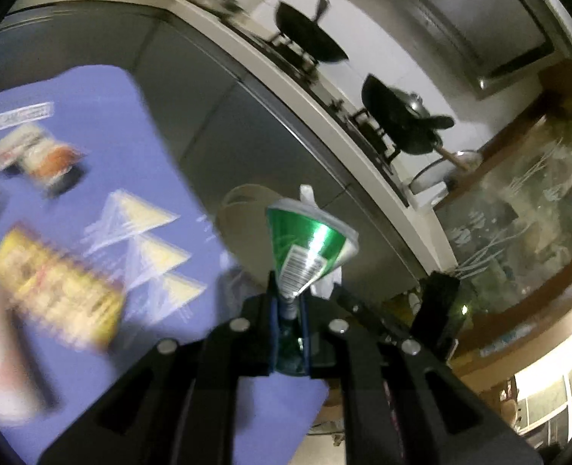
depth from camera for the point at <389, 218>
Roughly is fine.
From where the picture was taken, the point at <389, 218> is about 21 in away.

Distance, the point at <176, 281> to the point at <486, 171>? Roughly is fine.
Measured in 3D, the distance from the point at <176, 281> to the point at <486, 171> is 43 in.

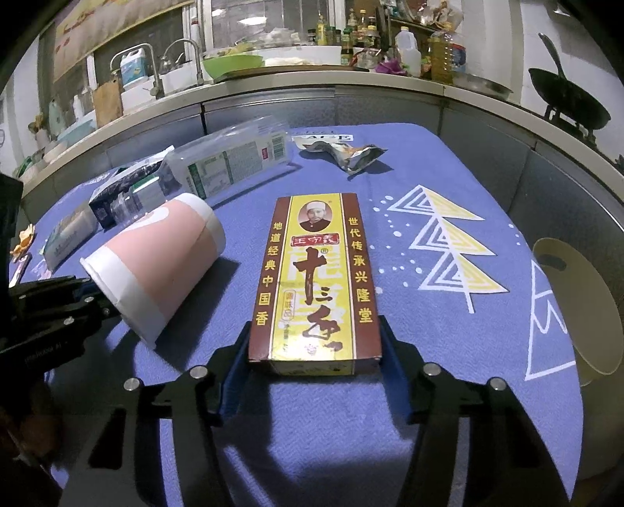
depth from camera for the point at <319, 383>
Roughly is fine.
From where the picture was taken, the point at <319, 383> is about 4 in away.

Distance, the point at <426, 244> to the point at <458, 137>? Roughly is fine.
Measured in 3D, the distance from the point at <426, 244> to the point at <458, 137> is 26 in.

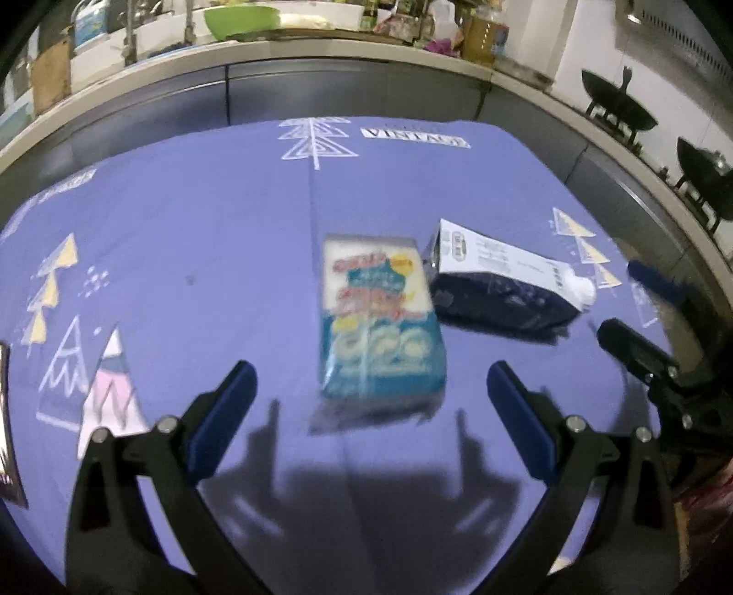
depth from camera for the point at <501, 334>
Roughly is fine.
From where the picture was taken, the point at <501, 334> is about 7 in away.

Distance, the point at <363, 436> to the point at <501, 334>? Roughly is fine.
Measured in 3D, the distance from the point at <363, 436> to the point at <501, 334> is 5 in.

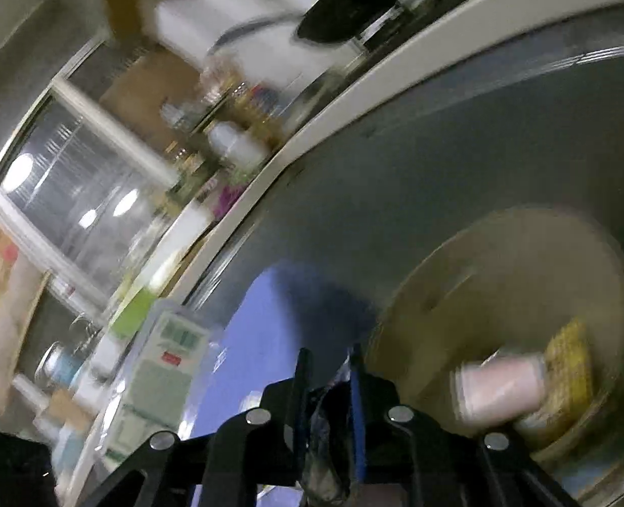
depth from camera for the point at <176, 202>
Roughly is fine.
From where the picture was taken, the point at <176, 202> is about 49 in away.

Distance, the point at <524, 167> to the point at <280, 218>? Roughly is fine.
Measured in 3D, the distance from the point at <524, 167> to the point at <280, 218> is 25 in.

